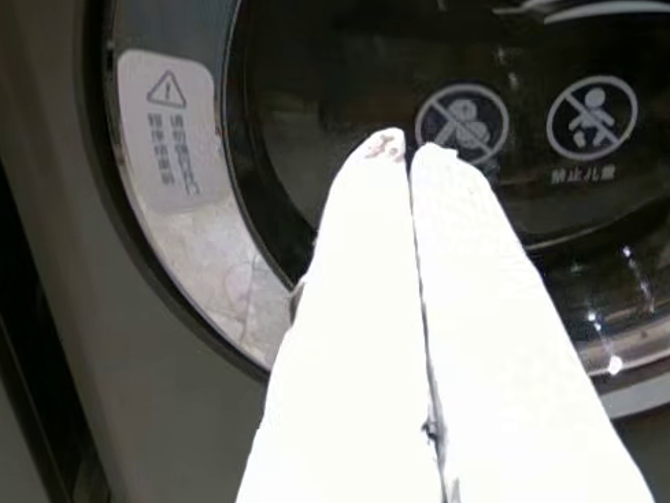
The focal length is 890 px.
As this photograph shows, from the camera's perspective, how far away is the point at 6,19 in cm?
43.7

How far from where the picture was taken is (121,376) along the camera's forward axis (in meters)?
0.599

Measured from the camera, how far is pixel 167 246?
517mm

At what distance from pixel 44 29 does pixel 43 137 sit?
0.217 feet

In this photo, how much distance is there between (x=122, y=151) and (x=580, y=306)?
318 mm

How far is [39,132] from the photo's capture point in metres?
0.479

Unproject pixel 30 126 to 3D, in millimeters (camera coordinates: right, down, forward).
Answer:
(-164, -68, 479)

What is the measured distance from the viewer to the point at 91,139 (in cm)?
47.8

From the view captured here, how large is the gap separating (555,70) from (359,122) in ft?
0.362

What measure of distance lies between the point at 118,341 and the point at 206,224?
0.395 feet

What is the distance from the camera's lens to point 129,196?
498 mm

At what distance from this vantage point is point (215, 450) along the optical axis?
65.0cm

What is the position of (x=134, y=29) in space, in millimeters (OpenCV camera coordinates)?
(-99, -110, 440)

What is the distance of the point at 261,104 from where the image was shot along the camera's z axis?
0.481 meters

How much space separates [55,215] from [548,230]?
0.974ft

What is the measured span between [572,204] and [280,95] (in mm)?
194

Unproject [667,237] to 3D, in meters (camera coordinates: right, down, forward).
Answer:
(0.214, -0.010, 0.578)

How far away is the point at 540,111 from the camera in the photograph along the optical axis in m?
0.502
